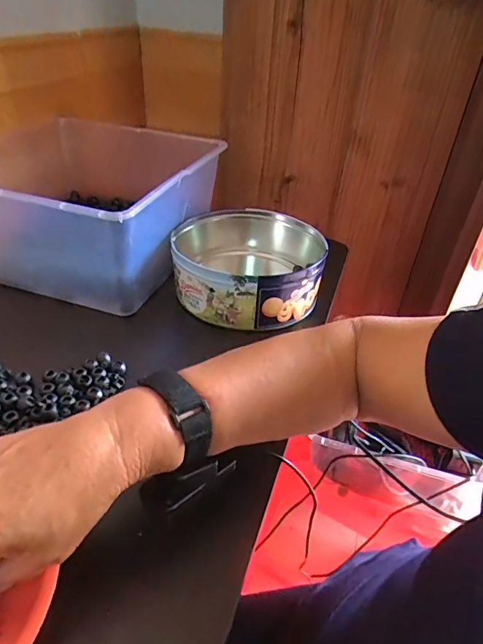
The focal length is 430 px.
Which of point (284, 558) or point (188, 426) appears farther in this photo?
point (284, 558)

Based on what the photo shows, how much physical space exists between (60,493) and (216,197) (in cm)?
64.3

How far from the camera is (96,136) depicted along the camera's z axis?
2.244ft

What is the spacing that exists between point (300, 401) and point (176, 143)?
0.502m

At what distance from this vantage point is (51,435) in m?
0.268

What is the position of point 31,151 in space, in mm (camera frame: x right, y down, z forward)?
(-327, -266, 678)

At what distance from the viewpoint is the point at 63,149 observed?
702mm

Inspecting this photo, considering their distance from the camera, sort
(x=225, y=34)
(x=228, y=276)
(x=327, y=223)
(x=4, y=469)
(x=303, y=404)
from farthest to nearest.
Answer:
(x=327, y=223)
(x=225, y=34)
(x=228, y=276)
(x=303, y=404)
(x=4, y=469)

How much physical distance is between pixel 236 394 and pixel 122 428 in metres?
0.079

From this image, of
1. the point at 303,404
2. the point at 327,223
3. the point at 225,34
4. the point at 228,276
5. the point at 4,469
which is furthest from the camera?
the point at 327,223

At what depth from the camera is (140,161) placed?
707 mm

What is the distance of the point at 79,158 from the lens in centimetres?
71.2

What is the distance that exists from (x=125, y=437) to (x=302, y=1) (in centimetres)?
62.9

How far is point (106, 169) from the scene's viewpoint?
28.54 inches

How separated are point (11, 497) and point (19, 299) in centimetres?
37.6

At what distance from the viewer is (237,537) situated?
363mm

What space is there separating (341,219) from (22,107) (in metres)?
0.568

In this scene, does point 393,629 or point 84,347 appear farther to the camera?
point 84,347

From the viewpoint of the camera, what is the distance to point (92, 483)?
0.253 metres

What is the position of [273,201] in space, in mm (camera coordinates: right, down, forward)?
(57, -215, 775)

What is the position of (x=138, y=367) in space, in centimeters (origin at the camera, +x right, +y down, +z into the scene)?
(-12.4, 5.5, 52.0)

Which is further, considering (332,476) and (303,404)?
(332,476)

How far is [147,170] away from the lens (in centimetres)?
71.6
